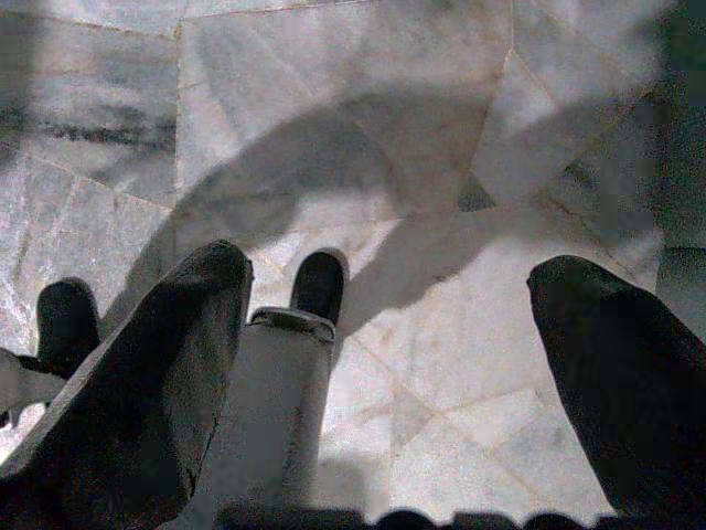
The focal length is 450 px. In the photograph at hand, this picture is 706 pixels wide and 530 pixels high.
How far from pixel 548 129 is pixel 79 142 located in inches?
26.33

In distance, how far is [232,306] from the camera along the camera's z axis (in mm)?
88

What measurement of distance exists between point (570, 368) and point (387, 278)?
21.99 inches

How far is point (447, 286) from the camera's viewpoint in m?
0.648

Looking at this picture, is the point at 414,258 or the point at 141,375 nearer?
the point at 141,375

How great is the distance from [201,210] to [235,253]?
56.2 cm

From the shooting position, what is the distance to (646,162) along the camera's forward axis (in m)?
0.655

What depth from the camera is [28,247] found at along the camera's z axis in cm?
61.4

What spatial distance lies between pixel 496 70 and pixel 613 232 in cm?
29.7

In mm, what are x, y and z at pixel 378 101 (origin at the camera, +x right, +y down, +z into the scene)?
(40, -230, 634)

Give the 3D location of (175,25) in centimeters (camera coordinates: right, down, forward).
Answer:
(-24.4, -32.9, 61.6)

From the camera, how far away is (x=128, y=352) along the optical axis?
0.205 ft

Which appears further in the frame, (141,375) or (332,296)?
(332,296)

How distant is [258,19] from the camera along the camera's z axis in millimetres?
621

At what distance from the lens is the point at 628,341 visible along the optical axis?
0.228 feet

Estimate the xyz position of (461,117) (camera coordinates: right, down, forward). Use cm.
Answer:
(16.1, -20.9, 64.1)

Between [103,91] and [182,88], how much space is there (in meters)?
0.109

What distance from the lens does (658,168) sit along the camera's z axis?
0.644 meters

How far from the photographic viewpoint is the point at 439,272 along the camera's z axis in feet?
2.121

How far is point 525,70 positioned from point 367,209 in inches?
12.15
